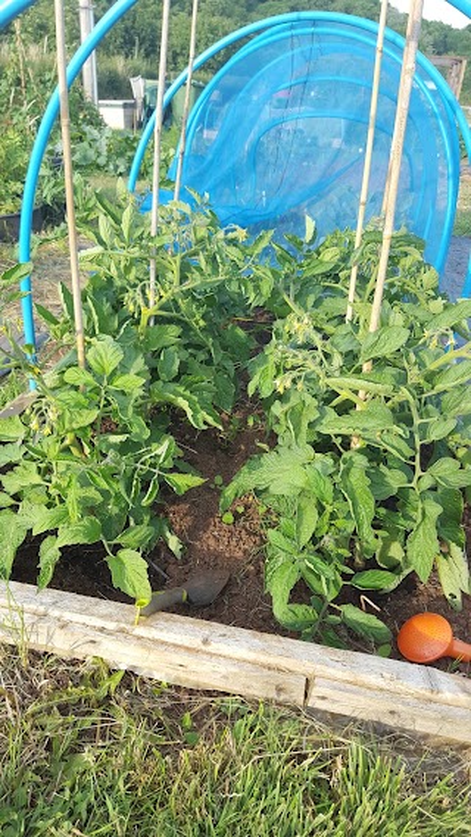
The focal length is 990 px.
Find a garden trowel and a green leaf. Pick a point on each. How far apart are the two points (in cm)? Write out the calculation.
Garden trowel: pixel (189, 592), depth ≈ 217.6 cm
Green leaf: pixel (359, 497), depth ≈ 202.4 cm
Offset across the image ≈ 42.0 cm
Depth offset = 217.6 - 202.4 = 15.2 cm
Straight-line distance = sqrt(offset across the image^2 + depth offset^2) = sqrt(42.0^2 + 15.2^2) = 44.7 cm
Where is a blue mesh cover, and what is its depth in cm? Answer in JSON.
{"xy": [318, 136], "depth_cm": 405.8}
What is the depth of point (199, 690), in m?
2.06
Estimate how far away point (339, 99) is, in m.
3.94
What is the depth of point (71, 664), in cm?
207.0
